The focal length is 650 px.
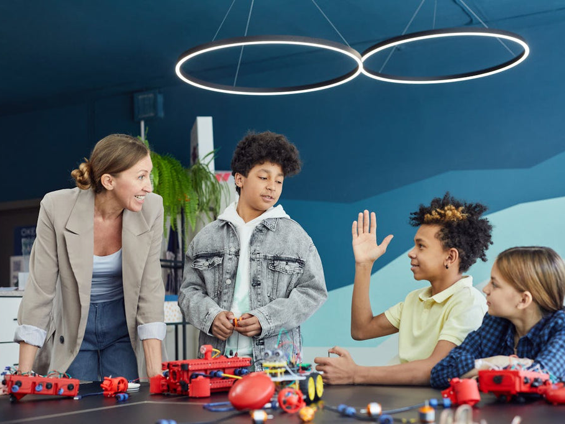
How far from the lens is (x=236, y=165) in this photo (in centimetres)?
242

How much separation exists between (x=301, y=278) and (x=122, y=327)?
61cm

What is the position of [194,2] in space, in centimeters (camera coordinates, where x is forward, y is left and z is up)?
(425, 57, 136)

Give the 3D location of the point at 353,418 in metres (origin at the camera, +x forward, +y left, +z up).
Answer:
(1.13, -0.12, -0.36)

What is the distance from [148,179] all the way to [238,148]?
45 cm

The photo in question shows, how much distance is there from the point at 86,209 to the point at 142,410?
0.91 meters

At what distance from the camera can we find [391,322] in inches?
93.8

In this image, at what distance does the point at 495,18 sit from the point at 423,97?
733 millimetres

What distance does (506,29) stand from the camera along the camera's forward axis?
4.66m

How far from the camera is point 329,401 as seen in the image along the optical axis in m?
1.34

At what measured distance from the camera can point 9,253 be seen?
681 cm

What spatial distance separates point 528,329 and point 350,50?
1820 millimetres

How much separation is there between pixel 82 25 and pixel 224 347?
10.8 feet

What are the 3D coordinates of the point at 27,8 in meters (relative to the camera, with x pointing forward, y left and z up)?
(4.33, 1.68, 1.34)

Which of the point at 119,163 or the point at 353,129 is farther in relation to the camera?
the point at 353,129

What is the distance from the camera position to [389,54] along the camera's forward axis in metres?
4.94

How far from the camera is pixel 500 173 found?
4.50 meters

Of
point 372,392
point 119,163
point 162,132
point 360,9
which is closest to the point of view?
point 372,392

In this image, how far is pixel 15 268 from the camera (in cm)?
626

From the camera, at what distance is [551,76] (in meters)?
4.42

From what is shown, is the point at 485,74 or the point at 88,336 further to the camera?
the point at 485,74

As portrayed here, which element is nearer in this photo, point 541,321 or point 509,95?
point 541,321

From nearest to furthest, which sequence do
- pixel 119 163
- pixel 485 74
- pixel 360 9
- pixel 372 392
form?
pixel 372 392 → pixel 119 163 → pixel 485 74 → pixel 360 9
